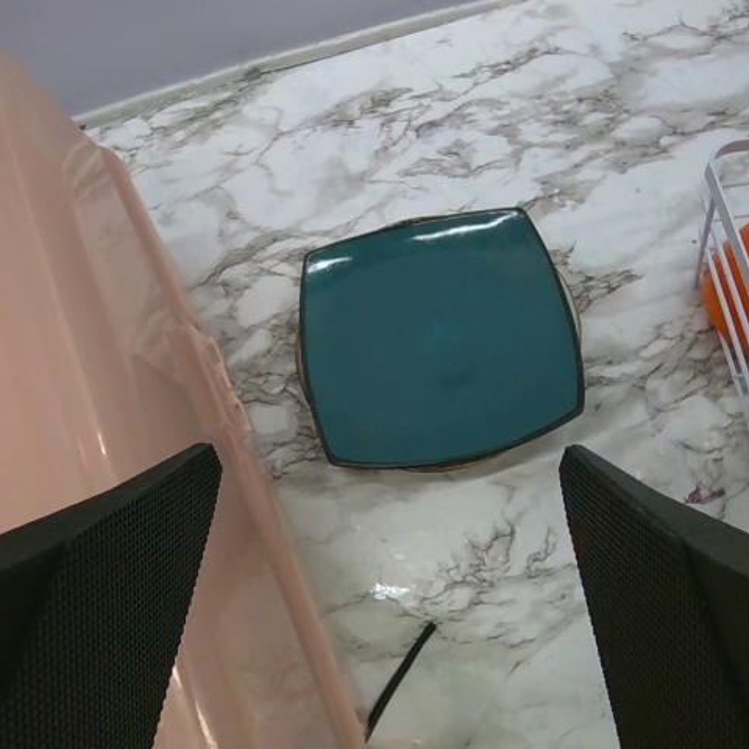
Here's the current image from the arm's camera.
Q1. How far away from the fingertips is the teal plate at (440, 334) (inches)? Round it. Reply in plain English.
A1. Straight-line range from the fingertips to the teal plate at (440, 334): 11 inches.

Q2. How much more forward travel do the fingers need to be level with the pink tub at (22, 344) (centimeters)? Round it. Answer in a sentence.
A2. Ignoring sideways offset, the pink tub at (22, 344) is ahead of the fingertips along the gripper's pointing direction by 9 centimeters.

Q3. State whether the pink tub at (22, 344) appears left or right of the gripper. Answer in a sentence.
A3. To line up with the pink tub at (22, 344), the gripper must shift left.

